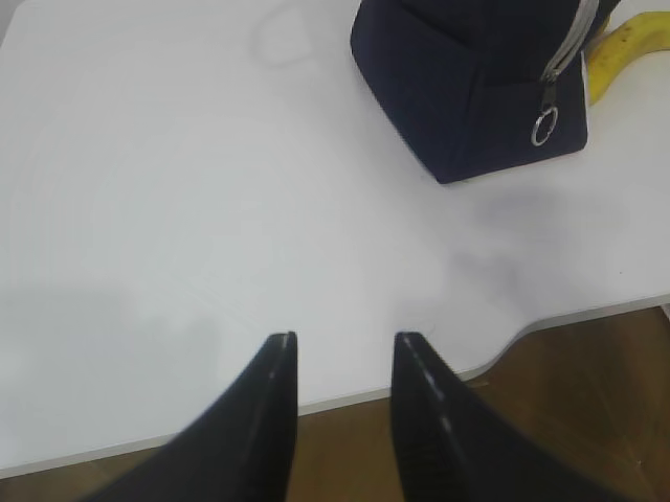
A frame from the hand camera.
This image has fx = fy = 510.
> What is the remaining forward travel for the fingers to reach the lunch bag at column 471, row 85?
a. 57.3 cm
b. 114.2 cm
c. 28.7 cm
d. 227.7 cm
c. 28.7 cm
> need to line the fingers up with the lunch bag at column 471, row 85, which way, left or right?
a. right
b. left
a. right
